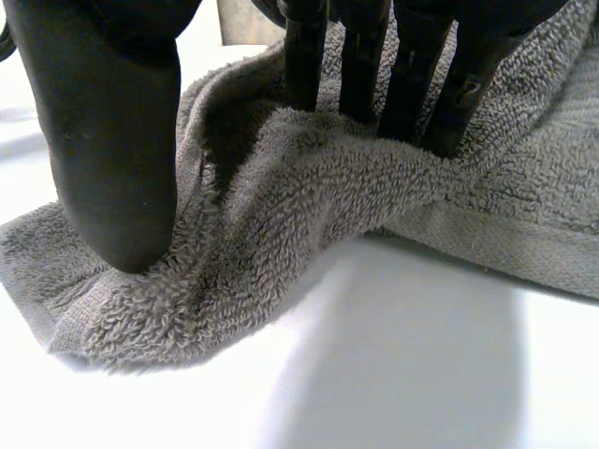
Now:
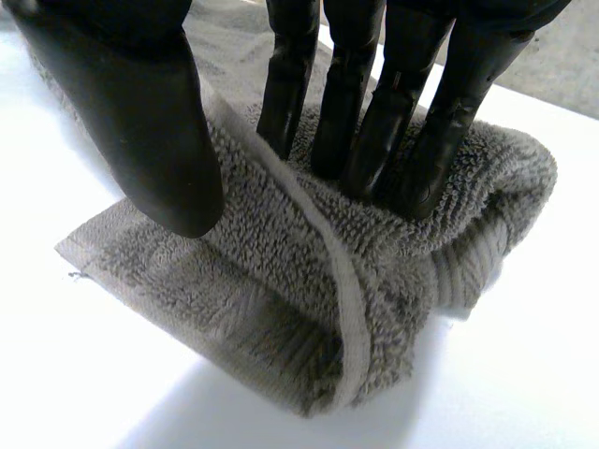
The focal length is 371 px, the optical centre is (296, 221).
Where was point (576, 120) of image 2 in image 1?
out of view
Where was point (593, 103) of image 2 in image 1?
out of view
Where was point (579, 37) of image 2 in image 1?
out of view
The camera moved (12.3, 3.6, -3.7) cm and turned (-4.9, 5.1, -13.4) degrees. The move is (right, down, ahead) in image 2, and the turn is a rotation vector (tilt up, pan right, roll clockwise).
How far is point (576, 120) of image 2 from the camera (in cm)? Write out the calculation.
In image 1: out of view, so can't triangulate
Depth by eye ~ 53.6 cm
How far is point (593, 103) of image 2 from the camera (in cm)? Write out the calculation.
In image 1: out of view, so can't triangulate
Depth by eye ~ 55.9 cm
